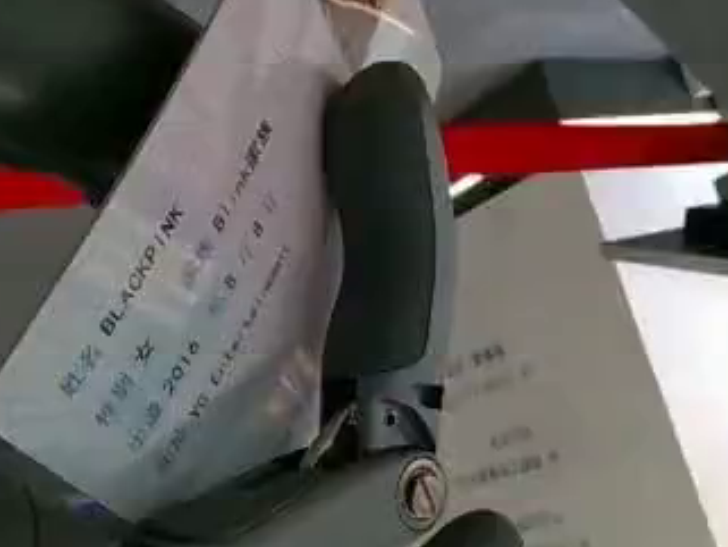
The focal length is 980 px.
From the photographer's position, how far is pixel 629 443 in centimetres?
312.5

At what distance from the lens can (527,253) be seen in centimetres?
334.7

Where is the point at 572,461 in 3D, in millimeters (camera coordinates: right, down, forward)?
(700, 636, 3308)

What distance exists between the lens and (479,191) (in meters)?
3.48

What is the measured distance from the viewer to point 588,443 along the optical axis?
3.25m

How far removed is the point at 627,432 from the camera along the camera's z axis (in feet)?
10.24

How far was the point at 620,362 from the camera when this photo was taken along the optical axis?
3109 mm

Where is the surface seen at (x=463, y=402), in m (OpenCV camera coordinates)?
(0.371, 0.486, 3.684)

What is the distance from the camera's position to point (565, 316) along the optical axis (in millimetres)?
3256

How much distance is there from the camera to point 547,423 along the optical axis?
3.37m

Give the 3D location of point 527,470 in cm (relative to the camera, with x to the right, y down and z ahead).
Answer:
(57.5, 69.9, 346.9)

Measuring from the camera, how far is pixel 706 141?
3.600 feet
